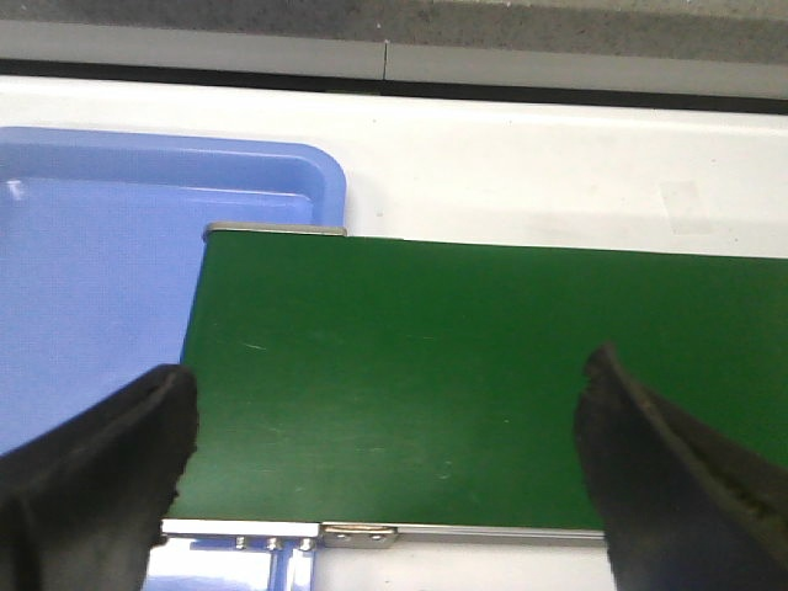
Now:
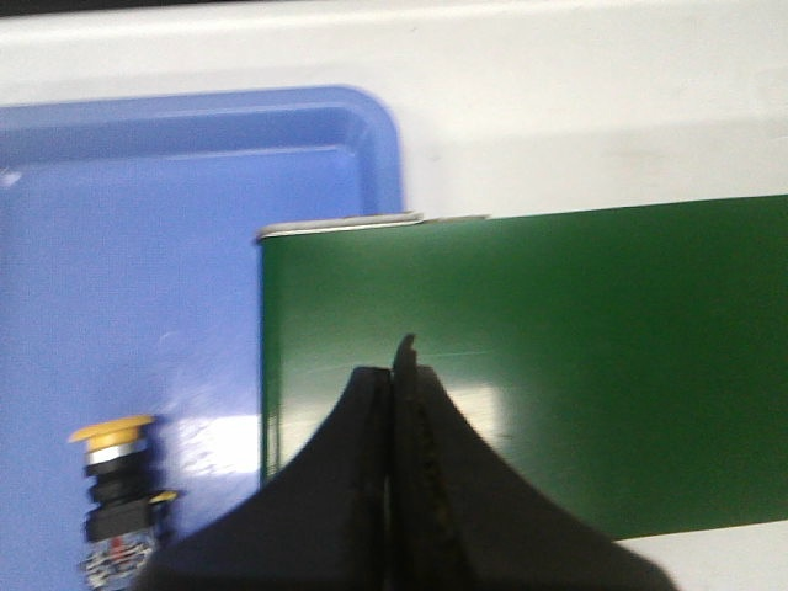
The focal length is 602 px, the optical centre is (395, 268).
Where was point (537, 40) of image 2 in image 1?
[478, 138]
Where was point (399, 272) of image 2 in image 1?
[319, 272]
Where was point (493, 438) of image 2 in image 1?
hidden
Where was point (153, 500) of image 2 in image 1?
hidden
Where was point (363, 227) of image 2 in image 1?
[297, 232]
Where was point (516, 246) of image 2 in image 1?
[422, 265]
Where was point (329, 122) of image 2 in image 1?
[292, 171]
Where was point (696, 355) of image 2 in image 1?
[567, 370]
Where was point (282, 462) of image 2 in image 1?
hidden
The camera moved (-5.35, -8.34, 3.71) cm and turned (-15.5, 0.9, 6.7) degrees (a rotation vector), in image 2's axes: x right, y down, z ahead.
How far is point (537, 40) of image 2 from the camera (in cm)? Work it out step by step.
In image 1: (478, 138)
Lens distortion: small
Without the rotation = (478, 138) rotated by (15.5, -0.9, -6.7) degrees = (449, -57)
Parallax in y = -57 - 40 = -97 px
Pixels from centre = -57 - 268 = -325 px
Depth = (focal length * move down - pixels from centre * move ahead) / parallax = (602 * (-8.34) - (-325) * 3.71) / (-97) = (-5020.68 - (-1205.75)) / (-97) = -3814.93 / (-97) = 39.3 cm
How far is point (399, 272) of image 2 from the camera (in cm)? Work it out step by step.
In image 1: (319, 272)
Lens distortion: small
Without the rotation = (319, 272) rotated by (15.5, -0.9, -6.7) degrees = (298, 116)
Parallax in y = 116 - 272 = -156 px
Pixels from centre = 116 - 268 = -152 px
Depth = (focal length * move down - pixels from centre * move ahead) / parallax = (602 * (-8.34) - (-152) * 3.71) / (-156) = (-5020.68 - (-563.92)) / (-156) = -4456.76 / (-156) = 28.6 cm
